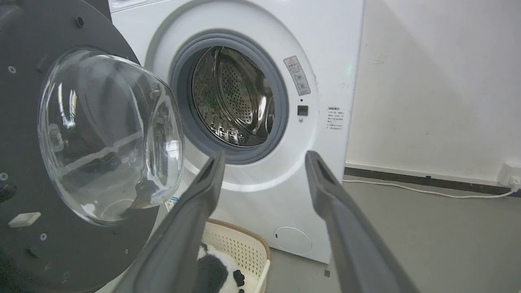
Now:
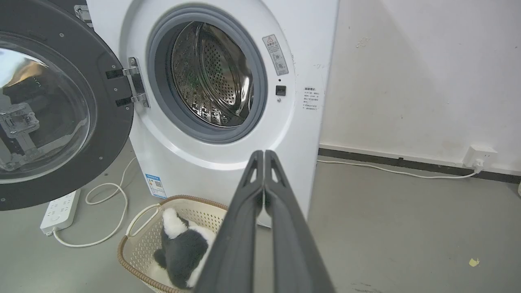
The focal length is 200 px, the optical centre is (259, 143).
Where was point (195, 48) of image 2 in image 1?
[215, 71]
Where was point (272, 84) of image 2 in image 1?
[293, 104]
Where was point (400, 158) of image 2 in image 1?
[427, 176]
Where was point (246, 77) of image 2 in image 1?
[263, 96]
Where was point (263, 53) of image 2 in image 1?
[284, 74]
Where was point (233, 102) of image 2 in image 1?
[249, 121]
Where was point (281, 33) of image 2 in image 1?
[303, 54]
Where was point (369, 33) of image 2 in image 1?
[388, 50]
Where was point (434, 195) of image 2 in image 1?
[469, 216]
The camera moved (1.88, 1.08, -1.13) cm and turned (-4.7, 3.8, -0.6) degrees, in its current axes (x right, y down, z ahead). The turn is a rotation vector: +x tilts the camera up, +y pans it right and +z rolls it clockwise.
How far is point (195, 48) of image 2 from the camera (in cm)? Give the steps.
Same point in image 1: (215, 71)
Lens distortion: small
With the camera's turn undone = (215, 71) rotated by (4.7, -3.8, 0.6) degrees = (200, 50)
Disparity in x = 200 − 195 = 5 px, too small to triangulate
Depth ≈ 65.2 cm
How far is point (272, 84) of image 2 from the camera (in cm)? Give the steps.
Same point in image 1: (293, 104)
Lens distortion: small
With the camera's turn undone = (293, 104) rotated by (4.7, -3.8, 0.6) degrees = (281, 87)
Disparity in x = 281 − 272 = 9 px, too small to triangulate
Depth ≈ 44.0 cm
